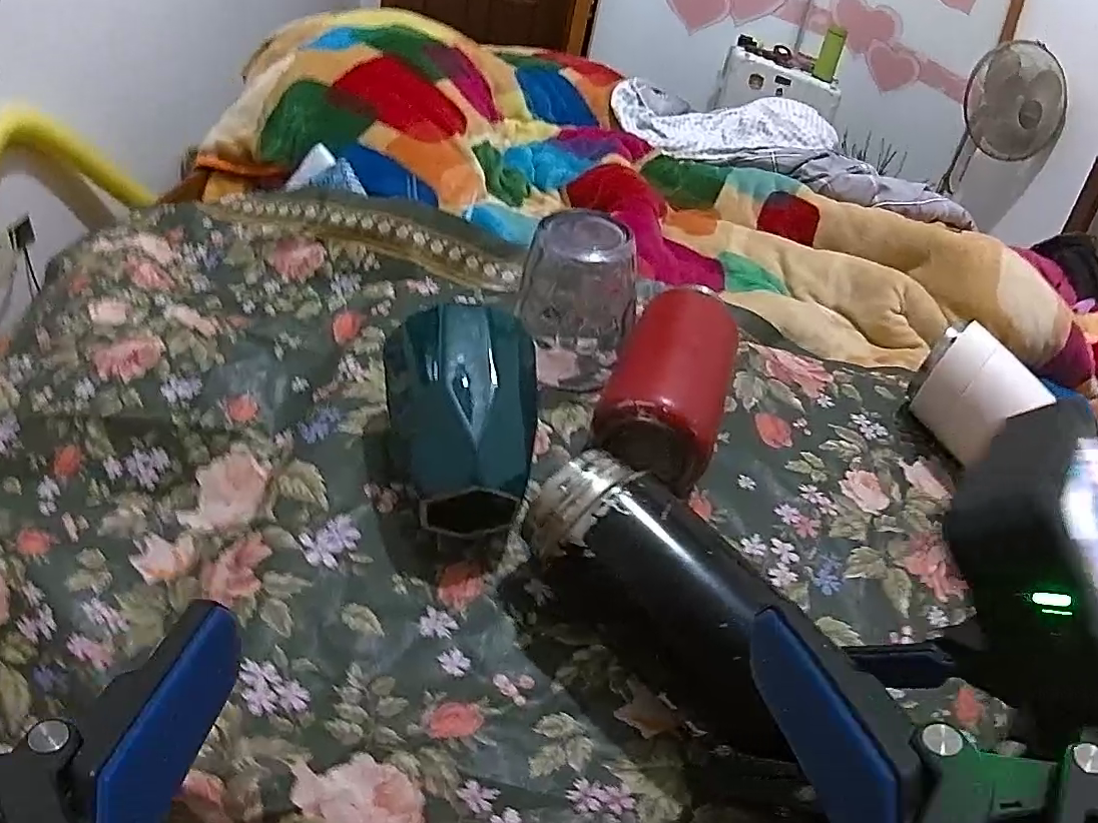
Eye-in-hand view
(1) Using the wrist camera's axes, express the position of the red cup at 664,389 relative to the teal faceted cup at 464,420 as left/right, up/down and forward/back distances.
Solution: 89 mm right, 14 mm up, 24 mm forward
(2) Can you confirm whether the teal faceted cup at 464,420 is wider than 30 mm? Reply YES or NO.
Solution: YES
